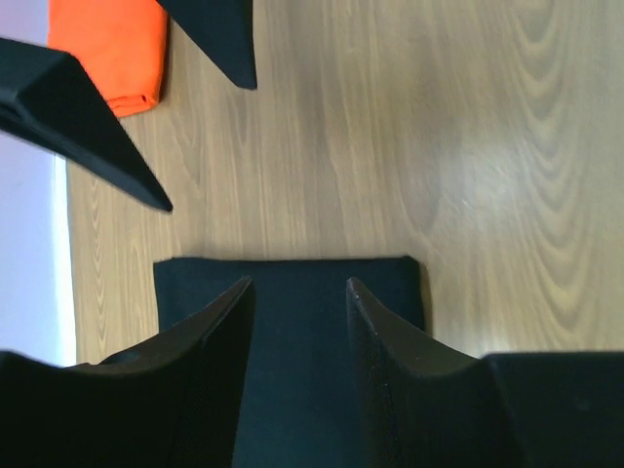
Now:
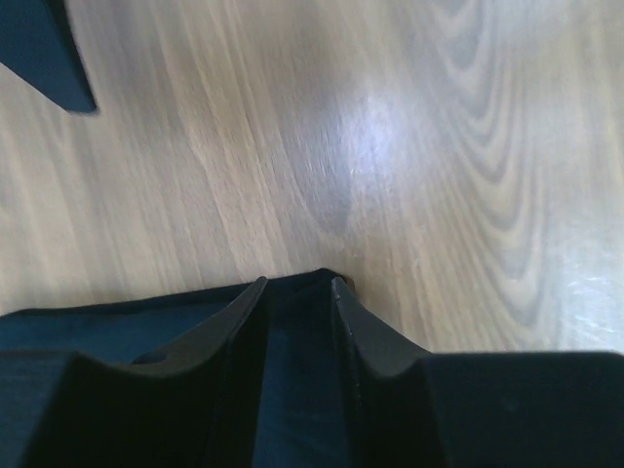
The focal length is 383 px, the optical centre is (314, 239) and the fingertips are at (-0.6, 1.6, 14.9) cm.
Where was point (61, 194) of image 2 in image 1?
[236, 180]
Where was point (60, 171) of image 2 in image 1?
[238, 164]
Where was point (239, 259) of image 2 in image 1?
[349, 242]
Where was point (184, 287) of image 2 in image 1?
[306, 255]
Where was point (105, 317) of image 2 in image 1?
[236, 270]
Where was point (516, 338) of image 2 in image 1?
[556, 337]
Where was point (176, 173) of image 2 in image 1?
[316, 175]
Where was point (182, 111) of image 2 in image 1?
[328, 132]
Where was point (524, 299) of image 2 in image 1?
[566, 306]
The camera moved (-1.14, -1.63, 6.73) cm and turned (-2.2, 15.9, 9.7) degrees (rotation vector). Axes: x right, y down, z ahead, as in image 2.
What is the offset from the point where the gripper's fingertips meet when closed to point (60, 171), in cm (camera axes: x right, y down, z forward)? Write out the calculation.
In image 1: (238, 164)
Lens distortion: too large to triangulate
Depth ≈ 21.8 cm
Right of the camera ≈ -14.7 cm
Down from the camera ≈ -3.9 cm
From the fingertips = (right, down, depth) − fingertips = (-14.7, -3.9, 21.8) − (-0.6, 1.6, 14.9) = (-14.1, -5.5, 6.9) cm
Between the fingers? no
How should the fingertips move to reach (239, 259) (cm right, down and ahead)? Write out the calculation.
In image 1: (349, 242)
Lens distortion: small
Corrected for the turn = (349, 242) rotated by (2.2, -15.9, -9.7) degrees = (241, 230)
Disparity in y = 230 − 259 = -29 px
Pixels from centre = 230 − 239 = -9 px
Depth = (focal length × move down − pixels from centre × move ahead) / disparity = (383 × (-1.63) − (-9) × 6.73) / (-29) = (-624.29 − (-60.57)) / (-29) = -563.72 / (-29) = 19.4 cm
Right of the camera = (x − centre x) × depth / focal length = (239 − 314) × 19.4 / 383 = -3.8 cm
Down from the camera = (y − centre y) × depth / focal length = (259 − 239) × 19.4 / 383 = 1.0 cm
From the fingertips = (right, down, depth) − fingertips = (-3.8, 1.0, 19.4) − (-0.6, 1.6, 14.9) = (-3.2, -0.6, 4.5) cm
Between the fingers? no
